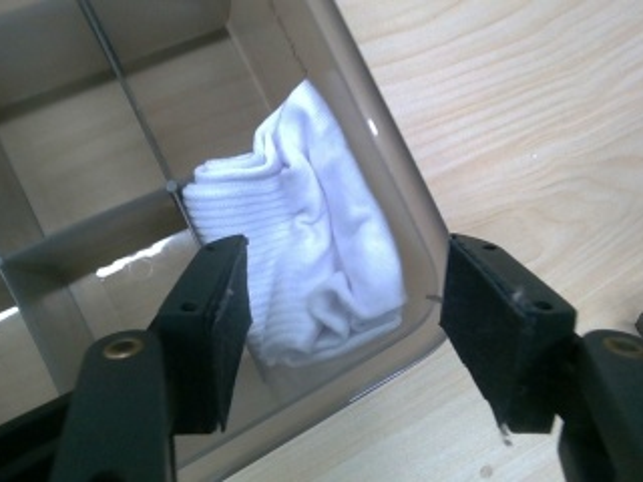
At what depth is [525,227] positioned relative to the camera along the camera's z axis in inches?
9.10

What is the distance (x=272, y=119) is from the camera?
149 millimetres

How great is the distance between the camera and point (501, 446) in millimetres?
216

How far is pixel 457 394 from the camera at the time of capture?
0.701 ft

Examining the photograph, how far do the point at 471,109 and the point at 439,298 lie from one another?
0.462 feet

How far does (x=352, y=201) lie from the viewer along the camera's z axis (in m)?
0.14

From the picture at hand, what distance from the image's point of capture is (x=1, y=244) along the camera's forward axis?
5.50 inches

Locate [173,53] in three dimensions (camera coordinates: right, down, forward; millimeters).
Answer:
(-68, -87, 199)

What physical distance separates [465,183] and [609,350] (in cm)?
16.9

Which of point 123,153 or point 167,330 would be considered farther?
point 123,153

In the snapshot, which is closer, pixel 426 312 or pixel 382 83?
pixel 426 312

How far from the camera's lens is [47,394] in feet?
0.57

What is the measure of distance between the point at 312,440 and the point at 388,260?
0.349 ft

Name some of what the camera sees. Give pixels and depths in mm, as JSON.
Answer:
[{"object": "folded white cloth", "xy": [312, 242], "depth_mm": 149}, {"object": "tray wall", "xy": [382, 171], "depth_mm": 135}]

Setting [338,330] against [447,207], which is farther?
[447,207]

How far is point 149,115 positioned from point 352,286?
0.13 meters

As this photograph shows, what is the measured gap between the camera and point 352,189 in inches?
5.61

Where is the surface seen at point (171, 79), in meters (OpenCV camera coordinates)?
(-0.069, -0.074, 0.197)
